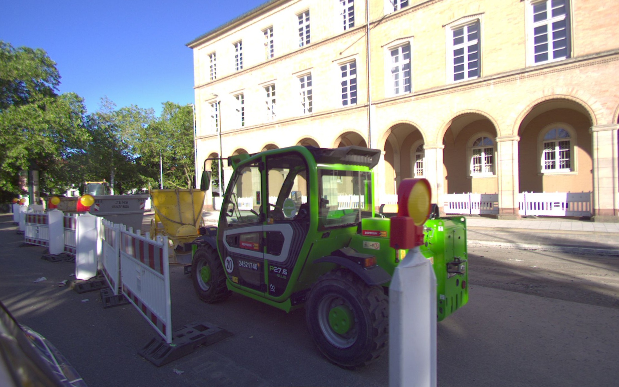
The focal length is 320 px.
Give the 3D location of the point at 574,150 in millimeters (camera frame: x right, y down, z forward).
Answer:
(12118, -1845, 14439)

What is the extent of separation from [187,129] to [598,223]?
4421 cm

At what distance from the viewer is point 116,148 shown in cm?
3711

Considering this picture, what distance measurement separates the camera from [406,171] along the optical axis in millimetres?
1365

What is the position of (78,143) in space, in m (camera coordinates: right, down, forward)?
(-21.70, -4.54, 30.83)

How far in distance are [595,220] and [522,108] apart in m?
4.81

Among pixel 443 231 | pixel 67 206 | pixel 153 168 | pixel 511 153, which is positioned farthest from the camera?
pixel 153 168

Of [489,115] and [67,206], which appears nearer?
[489,115]

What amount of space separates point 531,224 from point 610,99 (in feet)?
16.5

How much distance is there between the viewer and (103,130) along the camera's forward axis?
3579 centimetres

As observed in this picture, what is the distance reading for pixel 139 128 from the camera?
38352 mm

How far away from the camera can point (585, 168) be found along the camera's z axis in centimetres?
1416

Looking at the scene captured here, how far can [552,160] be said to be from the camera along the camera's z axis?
596 inches

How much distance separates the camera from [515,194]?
43.3 ft

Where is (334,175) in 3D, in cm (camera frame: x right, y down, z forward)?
(29, -15, 308)

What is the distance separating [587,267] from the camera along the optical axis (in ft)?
22.2

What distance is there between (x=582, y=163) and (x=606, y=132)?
10.9 ft

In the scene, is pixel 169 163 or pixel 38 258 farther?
pixel 169 163

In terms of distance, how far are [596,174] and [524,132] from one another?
10.9 ft

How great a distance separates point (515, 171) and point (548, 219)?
86.3 inches

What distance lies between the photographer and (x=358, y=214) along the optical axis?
3.45m

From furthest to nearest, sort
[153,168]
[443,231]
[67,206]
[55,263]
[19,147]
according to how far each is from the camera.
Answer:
[153,168], [19,147], [67,206], [55,263], [443,231]

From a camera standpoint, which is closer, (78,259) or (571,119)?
(78,259)
